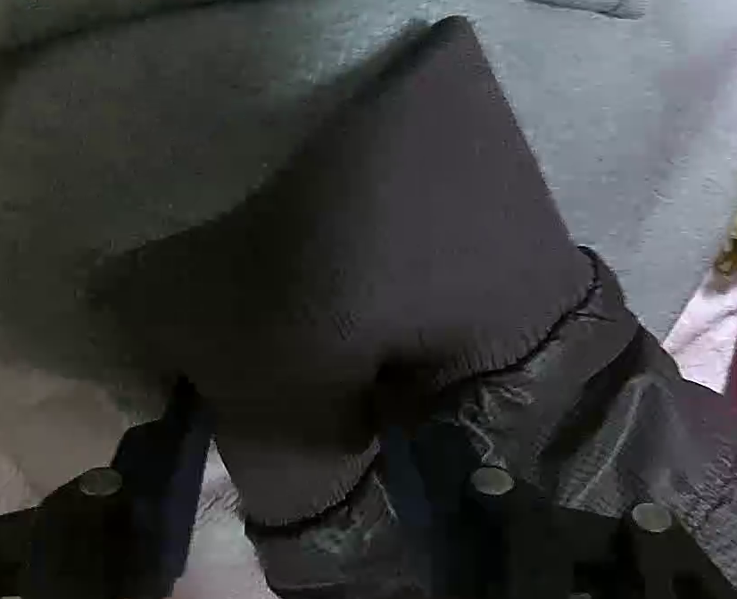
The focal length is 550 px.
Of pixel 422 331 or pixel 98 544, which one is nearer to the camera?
pixel 98 544

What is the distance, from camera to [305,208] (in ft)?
0.326

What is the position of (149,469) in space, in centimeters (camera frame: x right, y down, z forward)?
(-3.4, 2.8, 8.1)

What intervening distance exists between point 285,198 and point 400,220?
0.86 inches

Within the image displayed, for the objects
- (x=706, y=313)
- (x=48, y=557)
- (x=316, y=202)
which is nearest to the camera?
(x=48, y=557)

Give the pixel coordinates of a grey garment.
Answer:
(360,0)

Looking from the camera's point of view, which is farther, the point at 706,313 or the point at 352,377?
the point at 706,313

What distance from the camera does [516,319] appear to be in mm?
118

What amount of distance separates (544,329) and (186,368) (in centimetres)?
7.9

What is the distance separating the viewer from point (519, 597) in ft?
0.188

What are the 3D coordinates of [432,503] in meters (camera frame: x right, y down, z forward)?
(0.010, 0.031, 0.078)

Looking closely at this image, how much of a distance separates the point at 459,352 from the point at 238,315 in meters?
0.046

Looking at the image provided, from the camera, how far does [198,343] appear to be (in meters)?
0.105

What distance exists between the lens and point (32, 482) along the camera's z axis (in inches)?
4.11

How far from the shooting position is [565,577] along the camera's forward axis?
0.197 feet

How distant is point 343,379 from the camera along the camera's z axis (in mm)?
109

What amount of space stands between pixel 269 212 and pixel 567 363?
7.7 cm

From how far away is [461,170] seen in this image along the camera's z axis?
0.108 meters
